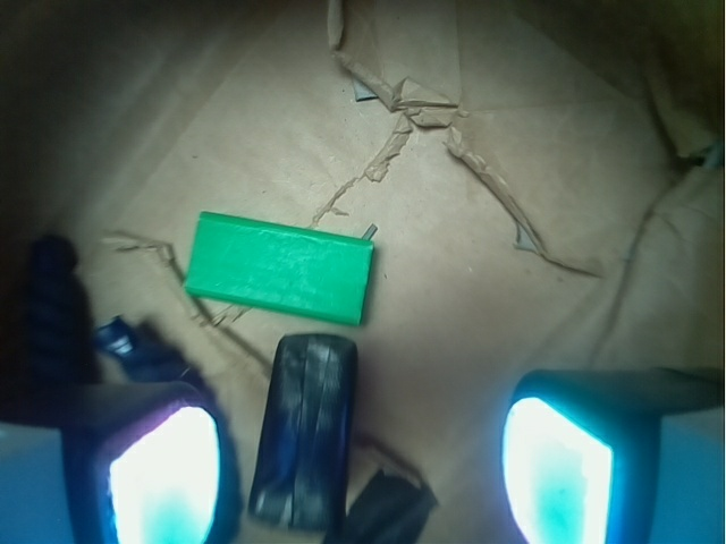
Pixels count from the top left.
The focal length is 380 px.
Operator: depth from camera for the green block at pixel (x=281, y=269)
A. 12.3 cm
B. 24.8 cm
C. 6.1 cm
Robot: A
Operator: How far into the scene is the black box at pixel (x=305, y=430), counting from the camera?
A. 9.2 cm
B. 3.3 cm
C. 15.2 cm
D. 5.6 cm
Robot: A
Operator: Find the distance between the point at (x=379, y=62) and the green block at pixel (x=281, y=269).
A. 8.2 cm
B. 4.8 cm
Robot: A
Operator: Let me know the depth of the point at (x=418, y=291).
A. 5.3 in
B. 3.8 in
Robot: A
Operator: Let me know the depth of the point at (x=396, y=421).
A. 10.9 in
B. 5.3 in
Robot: B
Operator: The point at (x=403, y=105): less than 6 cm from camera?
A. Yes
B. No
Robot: B
